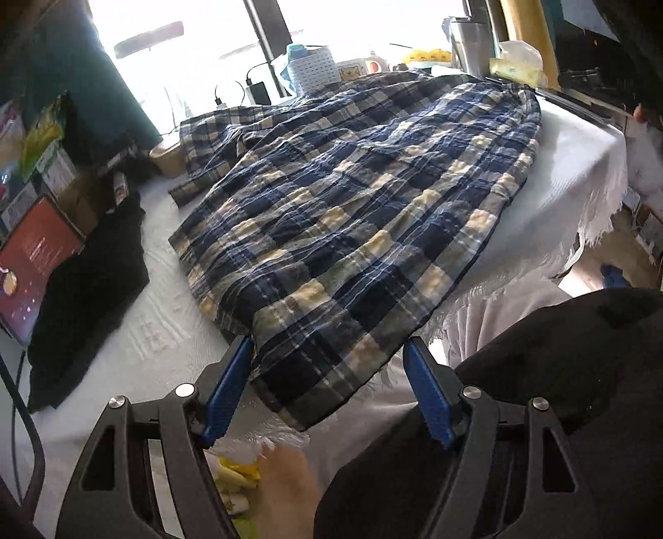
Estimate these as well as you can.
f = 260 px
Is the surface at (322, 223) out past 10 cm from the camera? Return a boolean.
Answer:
True
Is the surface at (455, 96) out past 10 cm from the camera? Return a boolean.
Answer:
True
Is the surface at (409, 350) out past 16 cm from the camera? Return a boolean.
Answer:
False
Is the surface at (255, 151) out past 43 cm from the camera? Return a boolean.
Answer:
False
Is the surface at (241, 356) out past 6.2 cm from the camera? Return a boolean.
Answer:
True
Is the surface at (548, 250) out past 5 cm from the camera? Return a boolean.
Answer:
True
